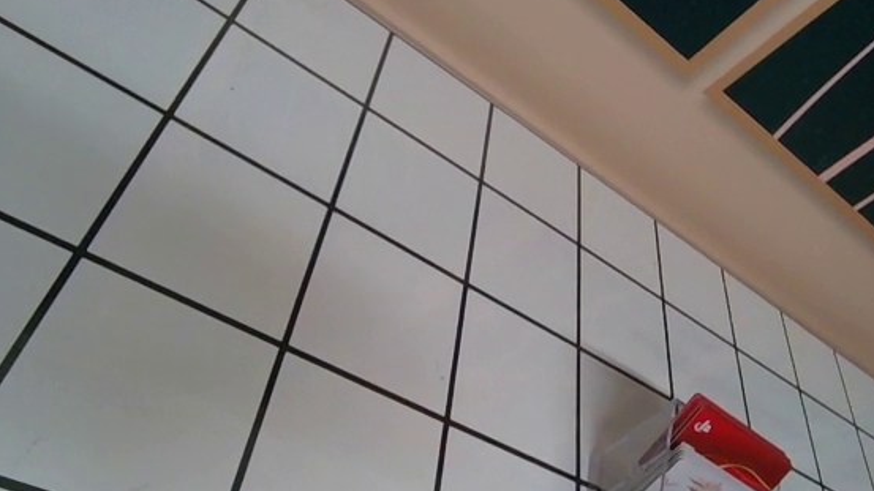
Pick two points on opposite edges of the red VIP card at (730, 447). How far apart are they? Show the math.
Physical size: about 3.0 cm
Endpoints: (720, 466), (744, 423)
Size in the image = sqrt((744 - 720)^2 + (466 - 423)^2) = 49 px
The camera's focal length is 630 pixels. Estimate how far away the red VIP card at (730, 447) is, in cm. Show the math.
Distance from the camera = focal length * physical size / size in the image = 630 * 3.0 / 49 = 38.6 cm
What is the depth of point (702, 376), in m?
0.519
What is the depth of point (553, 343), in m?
0.428
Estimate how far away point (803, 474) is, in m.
0.545
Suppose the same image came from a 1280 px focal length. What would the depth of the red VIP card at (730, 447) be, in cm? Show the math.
Distance from the camera = focal length * physical size / size in the image = 1280 * 3.0 / 49 = 78.4 cm
